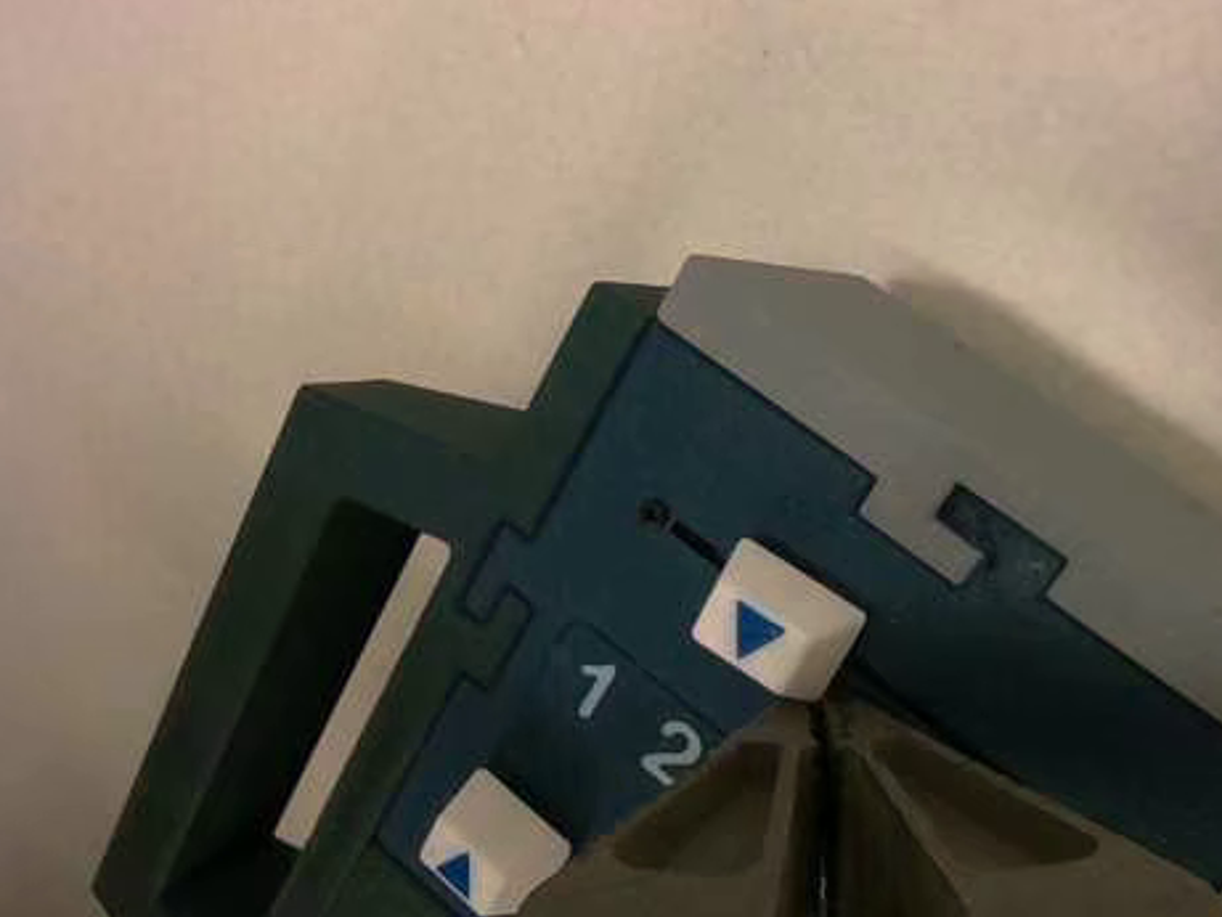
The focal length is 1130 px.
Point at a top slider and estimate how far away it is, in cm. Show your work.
Location: (777, 616)
Edges: (714, 585), (839, 665)
Size in the image = √((839 - 714)² + (665 - 585)²) = 148 px
Physical size ≈ 1.9 cm
Distance from the camera = focal length × physical size / size in the image = 1130 × 1.9 / 148 = 14.5 cm
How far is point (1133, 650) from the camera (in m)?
0.13
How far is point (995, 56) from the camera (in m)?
0.21
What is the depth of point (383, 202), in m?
0.27
